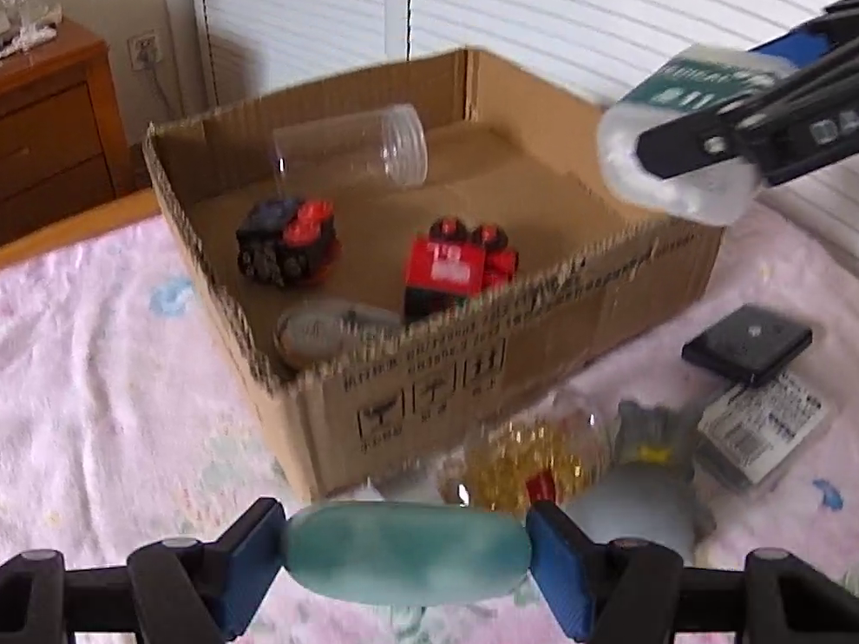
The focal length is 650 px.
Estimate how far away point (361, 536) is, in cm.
13.2
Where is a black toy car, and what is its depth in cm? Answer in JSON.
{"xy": [286, 239], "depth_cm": 31.8}
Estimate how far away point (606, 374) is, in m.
0.320
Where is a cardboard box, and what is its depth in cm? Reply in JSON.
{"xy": [513, 154], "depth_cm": 44.1}
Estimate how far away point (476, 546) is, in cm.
13.2
